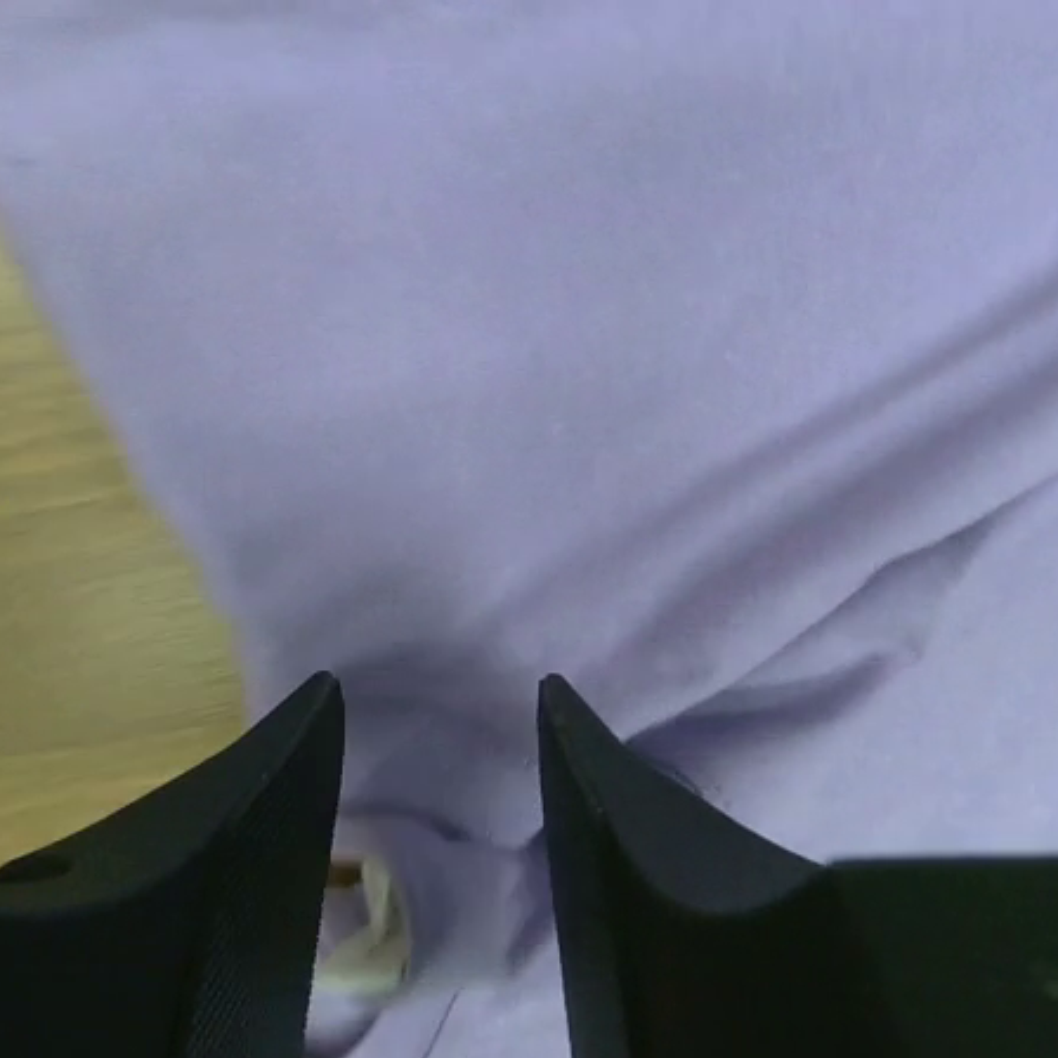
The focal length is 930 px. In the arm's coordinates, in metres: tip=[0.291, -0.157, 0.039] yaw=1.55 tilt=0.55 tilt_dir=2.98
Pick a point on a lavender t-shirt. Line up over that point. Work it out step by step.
Lavender t-shirt: pixel (738, 364)
Where the gripper would land: (431, 666)
Offset right in the image ≈ 0.050 m
Offset up in the image ≈ 0.050 m
Image right, in the arm's axes = (cos(yaw), sin(yaw)) = (cos(1.55), sin(1.55)) = (0.021, 1.000)
Image up, in the arm's axes = (-sin(yaw), cos(yaw)) = (-1.000, 0.021)
Move = offset right × image right + offset up × image up = 0.050 × (0.021, 1.000) + 0.050 × (-1.000, 0.021) = (-0.049, 0.051) m
New position = tip + move = (0.291, -0.157) + (-0.049, 0.051) = (0.242, -0.106) m
Distance to move = √((-0.049)² + 0.051²) = 0.071 m
Lined up to begin with (within 0.02 m)? 0.071 ≥ 0.02, so no
